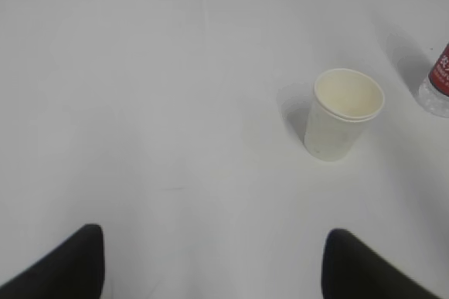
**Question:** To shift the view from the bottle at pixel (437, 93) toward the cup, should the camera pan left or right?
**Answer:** left

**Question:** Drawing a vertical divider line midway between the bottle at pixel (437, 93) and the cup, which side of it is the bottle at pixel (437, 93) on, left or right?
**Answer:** right

